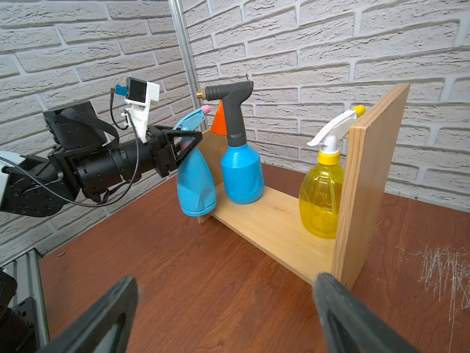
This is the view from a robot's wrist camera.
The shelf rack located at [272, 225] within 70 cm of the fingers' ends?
yes
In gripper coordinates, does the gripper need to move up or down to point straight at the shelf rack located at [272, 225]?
down
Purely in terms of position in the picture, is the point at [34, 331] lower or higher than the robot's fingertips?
lower
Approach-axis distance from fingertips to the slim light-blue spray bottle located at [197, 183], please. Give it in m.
0.298
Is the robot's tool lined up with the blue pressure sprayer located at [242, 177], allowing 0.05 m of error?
no
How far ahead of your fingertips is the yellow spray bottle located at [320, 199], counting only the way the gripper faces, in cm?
21.8
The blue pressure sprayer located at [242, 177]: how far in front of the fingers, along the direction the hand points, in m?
0.325
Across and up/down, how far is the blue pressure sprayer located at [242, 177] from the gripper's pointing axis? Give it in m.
0.028 right, then 0.114 down
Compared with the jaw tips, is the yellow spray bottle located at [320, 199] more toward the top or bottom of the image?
top
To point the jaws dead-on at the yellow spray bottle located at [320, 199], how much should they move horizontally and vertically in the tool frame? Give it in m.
0.152 right, then 0.096 down
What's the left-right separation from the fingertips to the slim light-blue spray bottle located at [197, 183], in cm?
6.6 left
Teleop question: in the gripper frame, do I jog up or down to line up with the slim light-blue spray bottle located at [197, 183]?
down
